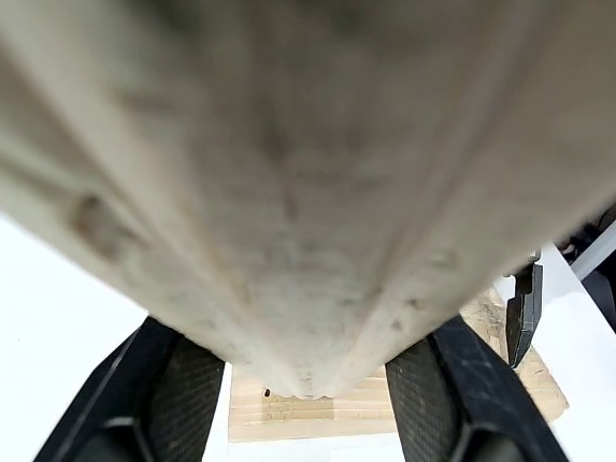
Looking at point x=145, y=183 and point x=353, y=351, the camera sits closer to point x=145, y=183.
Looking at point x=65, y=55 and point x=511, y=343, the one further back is point x=511, y=343.
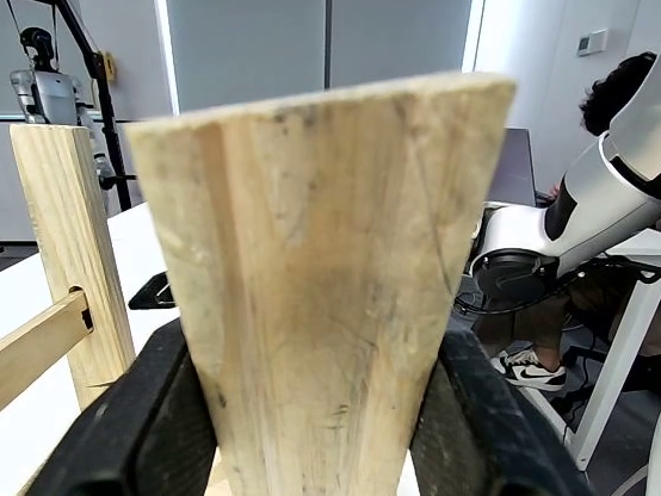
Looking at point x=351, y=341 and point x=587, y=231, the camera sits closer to point x=351, y=341.
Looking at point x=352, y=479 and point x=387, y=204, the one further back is point x=352, y=479.
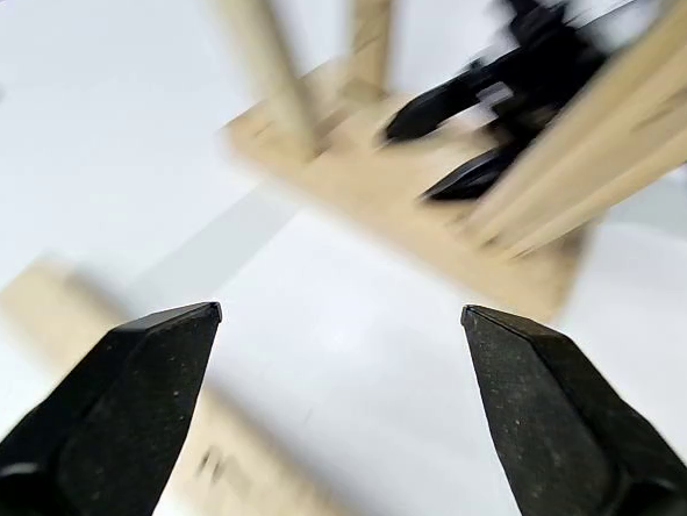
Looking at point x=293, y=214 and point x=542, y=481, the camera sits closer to point x=542, y=481.
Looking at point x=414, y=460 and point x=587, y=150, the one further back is point x=414, y=460.
